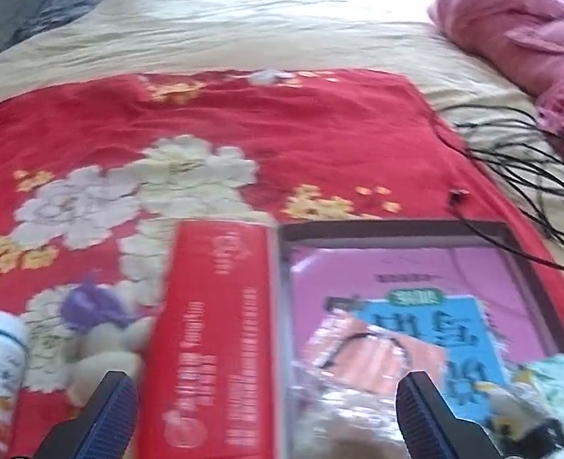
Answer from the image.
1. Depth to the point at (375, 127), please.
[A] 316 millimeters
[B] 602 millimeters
[B]
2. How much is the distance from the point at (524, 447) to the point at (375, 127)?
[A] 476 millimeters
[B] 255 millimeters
[A]
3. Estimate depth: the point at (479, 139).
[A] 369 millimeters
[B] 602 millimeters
[B]
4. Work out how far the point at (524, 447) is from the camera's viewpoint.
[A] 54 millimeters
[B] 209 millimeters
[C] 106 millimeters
[B]
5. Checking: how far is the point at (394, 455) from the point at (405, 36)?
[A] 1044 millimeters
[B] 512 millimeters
[A]
